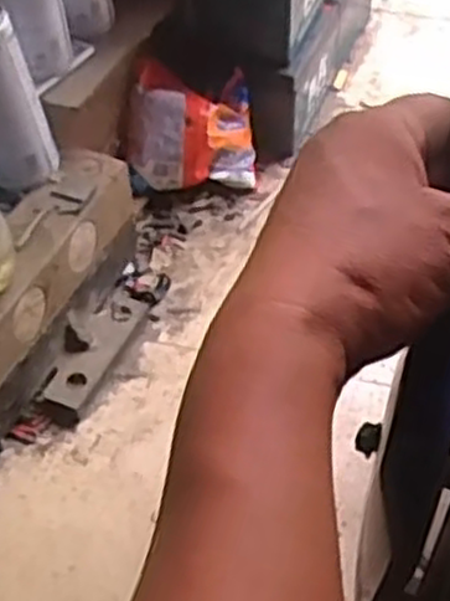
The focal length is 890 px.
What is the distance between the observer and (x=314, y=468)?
0.246 meters

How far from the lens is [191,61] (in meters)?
0.924

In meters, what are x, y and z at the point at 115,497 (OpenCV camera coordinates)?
(-0.086, 0.155, 0.699)

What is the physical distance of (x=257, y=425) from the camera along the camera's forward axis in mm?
250

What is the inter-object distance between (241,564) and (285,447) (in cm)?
3.7

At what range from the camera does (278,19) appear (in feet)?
2.977

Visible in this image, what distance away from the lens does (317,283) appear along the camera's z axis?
28.1 cm

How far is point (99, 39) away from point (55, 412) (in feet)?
1.084

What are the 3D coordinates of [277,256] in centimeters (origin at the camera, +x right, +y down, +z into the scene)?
(1.7, -1.4, 29.0)

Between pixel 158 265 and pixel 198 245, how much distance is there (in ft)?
0.161

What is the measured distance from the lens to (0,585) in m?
0.654

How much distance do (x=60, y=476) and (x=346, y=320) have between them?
48.6 centimetres

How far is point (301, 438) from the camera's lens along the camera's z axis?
250mm

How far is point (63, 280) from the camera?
737 mm

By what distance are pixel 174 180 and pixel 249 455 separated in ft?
2.236

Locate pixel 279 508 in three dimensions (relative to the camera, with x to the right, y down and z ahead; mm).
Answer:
(14, 56, 234)

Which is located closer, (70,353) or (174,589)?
(174,589)

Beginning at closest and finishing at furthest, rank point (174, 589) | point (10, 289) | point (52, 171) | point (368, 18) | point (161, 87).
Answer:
1. point (174, 589)
2. point (10, 289)
3. point (52, 171)
4. point (161, 87)
5. point (368, 18)

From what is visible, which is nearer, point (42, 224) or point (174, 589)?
point (174, 589)

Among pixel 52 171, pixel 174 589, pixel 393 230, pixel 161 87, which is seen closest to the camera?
pixel 174 589

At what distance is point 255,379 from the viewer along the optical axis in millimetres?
260

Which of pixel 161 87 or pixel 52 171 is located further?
pixel 161 87

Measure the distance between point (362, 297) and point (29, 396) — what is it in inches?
19.36
